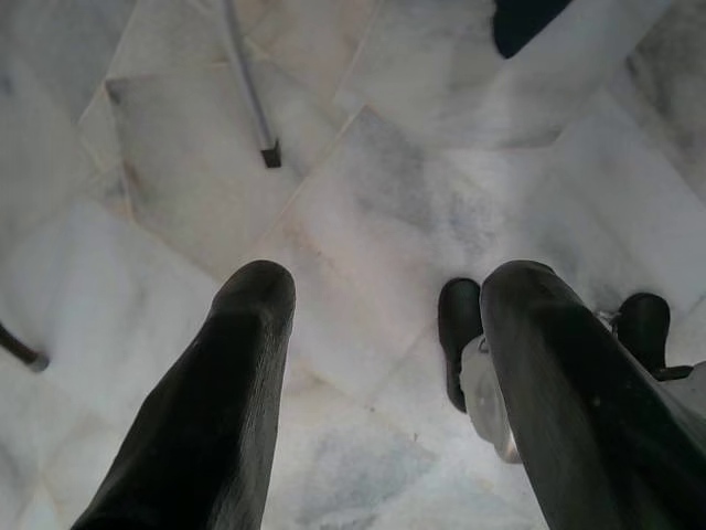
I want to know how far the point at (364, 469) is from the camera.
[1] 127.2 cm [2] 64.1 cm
[2]
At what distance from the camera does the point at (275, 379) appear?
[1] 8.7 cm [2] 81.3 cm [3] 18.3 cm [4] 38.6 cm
[1]
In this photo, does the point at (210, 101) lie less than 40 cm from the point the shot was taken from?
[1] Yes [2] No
[2]
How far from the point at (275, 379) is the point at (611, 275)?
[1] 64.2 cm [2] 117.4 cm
[1]
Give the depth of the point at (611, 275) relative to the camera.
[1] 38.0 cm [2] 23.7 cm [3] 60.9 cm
[3]
